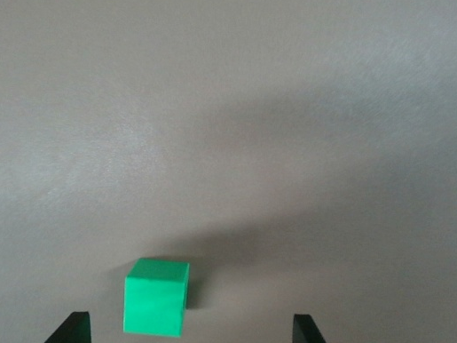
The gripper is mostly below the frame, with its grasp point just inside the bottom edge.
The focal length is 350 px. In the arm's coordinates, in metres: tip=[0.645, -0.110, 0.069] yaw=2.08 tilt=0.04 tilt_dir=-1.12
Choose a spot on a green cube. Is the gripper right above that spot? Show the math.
Green cube: at (156, 282)
Going straight down, the gripper lands at: (202, 287)
Error right in the image ~ -0.025 m
Error up in the image ~ 0.014 m
Image right, in the arm's axes = (cos(yaw), sin(yaw)) = (cos(2.08), sin(2.08)) = (-0.487, 0.873)
Image up, in the arm's axes = (-sin(yaw), cos(yaw)) = (-0.873, -0.487)
Move = error right * image right + error up * image up = -0.025 * (-0.487, 0.873) + 0.014 * (-0.873, -0.487) = (0.000, -0.029) m
Target = tip + move = (0.645, -0.110) + (0.000, -0.029) = (0.645, -0.139) m
Distance to move = sqrt(0.000**2 + (-0.029)**2) = 0.029 m
Lined up (within 0.02 m)? 0.029 >= 0.02, so no
